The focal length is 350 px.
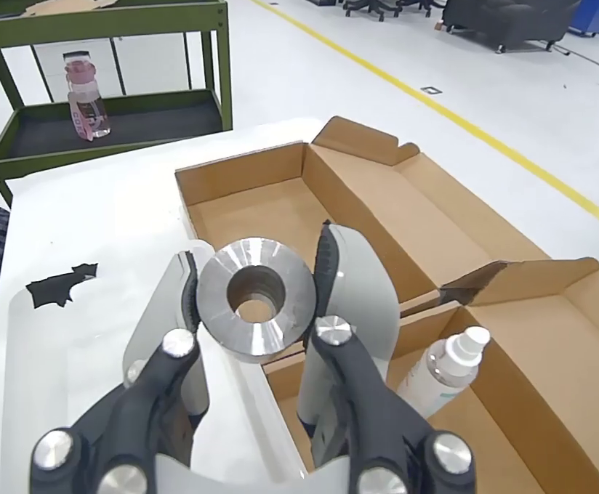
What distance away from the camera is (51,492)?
0.188 feet

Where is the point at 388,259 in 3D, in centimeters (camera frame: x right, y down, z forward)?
(10.5, 1.6, 43.3)

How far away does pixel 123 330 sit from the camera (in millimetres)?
383

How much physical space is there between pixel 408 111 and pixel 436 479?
242.7 centimetres

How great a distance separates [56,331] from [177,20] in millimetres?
695

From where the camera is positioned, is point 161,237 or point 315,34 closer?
point 161,237

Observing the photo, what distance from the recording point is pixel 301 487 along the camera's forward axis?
0.193 ft

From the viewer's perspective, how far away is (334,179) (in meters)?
0.51

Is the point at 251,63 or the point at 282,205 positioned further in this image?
the point at 251,63

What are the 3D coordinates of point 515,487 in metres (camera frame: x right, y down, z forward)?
(0.192, 0.214, 0.305)

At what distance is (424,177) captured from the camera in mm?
637

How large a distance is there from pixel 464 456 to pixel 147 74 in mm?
2344

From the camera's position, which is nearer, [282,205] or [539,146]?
[282,205]

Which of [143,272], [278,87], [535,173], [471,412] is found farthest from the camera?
[278,87]

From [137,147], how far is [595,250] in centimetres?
180.7

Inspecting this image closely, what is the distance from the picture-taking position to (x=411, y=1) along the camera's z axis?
159.09 inches

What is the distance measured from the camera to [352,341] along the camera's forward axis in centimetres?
8.9

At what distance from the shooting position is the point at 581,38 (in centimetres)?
377.7

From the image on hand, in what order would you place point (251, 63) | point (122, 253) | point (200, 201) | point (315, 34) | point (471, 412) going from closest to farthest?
point (471, 412) < point (122, 253) < point (200, 201) < point (251, 63) < point (315, 34)

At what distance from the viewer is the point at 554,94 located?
2.62 meters

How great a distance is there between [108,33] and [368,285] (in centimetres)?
86.7

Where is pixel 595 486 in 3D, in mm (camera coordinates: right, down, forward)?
(228, 183, 258)

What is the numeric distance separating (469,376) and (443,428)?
0.328 feet
